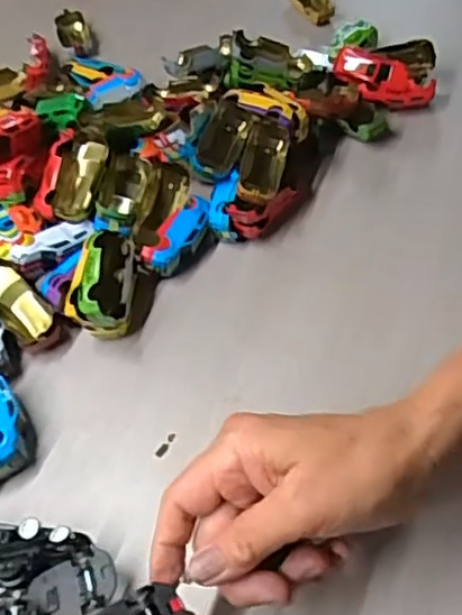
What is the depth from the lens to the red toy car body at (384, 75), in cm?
54.8
